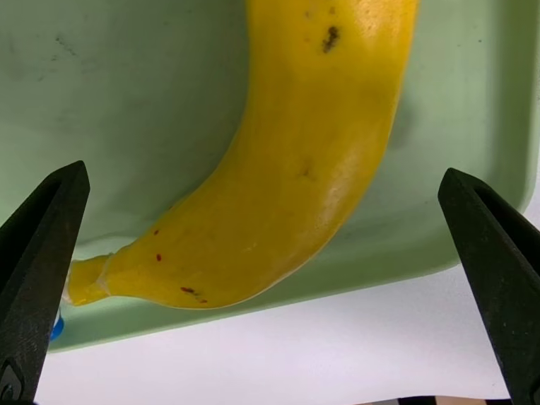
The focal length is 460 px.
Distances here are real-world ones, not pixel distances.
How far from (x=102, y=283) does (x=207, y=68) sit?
76 mm

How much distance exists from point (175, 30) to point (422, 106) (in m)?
0.071

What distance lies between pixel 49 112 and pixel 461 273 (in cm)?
16.4

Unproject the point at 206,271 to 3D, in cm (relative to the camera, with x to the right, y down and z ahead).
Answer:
(-1.8, 1.9, 12.7)

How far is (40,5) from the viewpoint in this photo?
0.105 meters

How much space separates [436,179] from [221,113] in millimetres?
73

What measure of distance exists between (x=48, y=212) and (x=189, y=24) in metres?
0.056

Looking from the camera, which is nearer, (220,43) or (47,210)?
(47,210)

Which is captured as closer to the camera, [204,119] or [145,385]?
[204,119]

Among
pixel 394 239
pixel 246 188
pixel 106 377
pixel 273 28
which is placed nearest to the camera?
pixel 273 28

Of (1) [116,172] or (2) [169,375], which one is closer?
(1) [116,172]

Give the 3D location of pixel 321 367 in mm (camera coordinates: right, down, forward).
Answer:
(27, 86, 243)

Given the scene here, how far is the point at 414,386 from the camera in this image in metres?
0.264

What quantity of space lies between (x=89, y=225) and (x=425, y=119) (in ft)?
0.378

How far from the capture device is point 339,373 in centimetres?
24.9

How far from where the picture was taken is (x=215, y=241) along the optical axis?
0.399 feet

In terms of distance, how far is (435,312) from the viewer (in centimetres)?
21.1

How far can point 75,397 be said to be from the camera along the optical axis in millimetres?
258

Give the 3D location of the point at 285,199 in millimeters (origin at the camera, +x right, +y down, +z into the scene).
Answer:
(3, -1, 106)

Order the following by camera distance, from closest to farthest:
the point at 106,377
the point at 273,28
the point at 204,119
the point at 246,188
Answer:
the point at 273,28 < the point at 246,188 < the point at 204,119 < the point at 106,377

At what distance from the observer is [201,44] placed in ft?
0.378

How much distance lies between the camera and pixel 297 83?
0.086 m

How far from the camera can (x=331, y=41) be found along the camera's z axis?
7.9 centimetres
